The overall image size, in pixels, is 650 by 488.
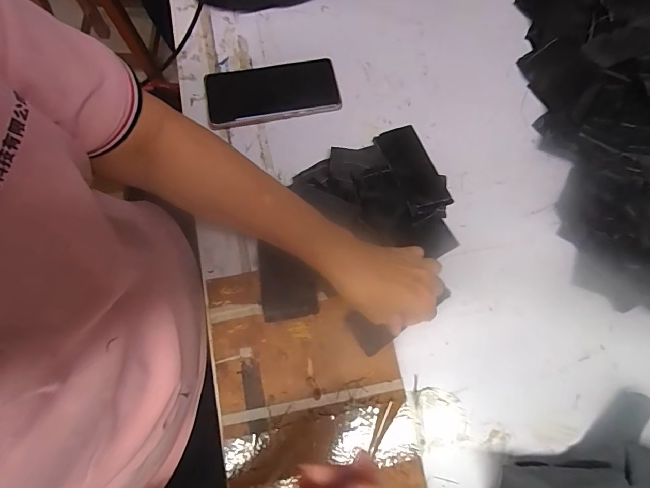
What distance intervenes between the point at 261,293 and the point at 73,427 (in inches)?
7.49

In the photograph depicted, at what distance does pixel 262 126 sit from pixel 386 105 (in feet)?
0.516

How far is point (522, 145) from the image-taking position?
1.551ft

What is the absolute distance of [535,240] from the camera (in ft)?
1.434

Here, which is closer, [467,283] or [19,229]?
[19,229]

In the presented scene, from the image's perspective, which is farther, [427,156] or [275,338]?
[427,156]

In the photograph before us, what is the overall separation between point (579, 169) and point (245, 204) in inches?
15.25

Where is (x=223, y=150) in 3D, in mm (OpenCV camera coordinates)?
(-85, -78, 321)

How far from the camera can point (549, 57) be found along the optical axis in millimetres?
488

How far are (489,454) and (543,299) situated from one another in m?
0.169

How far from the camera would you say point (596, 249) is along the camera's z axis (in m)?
0.424

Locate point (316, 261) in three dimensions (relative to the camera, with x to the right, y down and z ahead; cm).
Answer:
(-0.7, 1.5, 31.7)

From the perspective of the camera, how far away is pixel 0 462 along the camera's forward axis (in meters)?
0.210

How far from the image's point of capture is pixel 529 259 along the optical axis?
1.411 ft

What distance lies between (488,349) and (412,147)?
244mm

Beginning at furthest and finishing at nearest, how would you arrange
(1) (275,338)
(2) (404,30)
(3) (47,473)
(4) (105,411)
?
(2) (404,30) > (1) (275,338) > (4) (105,411) > (3) (47,473)

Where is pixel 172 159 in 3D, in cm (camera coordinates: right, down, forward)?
(-12.2, -6.8, 30.9)

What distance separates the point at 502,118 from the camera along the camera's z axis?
19.07 inches

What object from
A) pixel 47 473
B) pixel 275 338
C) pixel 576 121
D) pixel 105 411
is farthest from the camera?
pixel 576 121

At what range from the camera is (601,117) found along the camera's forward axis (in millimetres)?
440

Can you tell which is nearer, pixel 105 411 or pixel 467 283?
pixel 105 411

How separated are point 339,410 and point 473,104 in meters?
0.398

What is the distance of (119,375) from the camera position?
0.991ft
